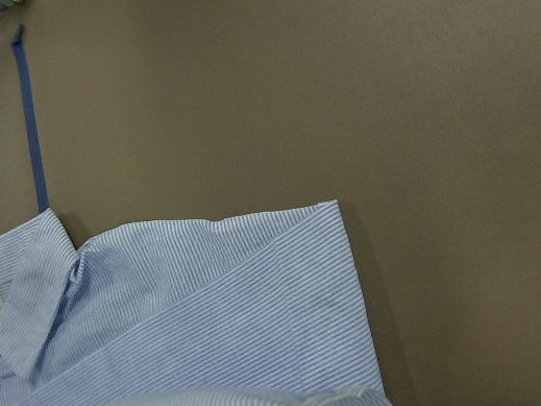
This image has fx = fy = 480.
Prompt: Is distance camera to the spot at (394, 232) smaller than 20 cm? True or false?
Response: False.

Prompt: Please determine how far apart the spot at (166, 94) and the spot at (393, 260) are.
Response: Straight line: 19 cm.

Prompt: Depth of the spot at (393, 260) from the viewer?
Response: Looks like 28 cm.

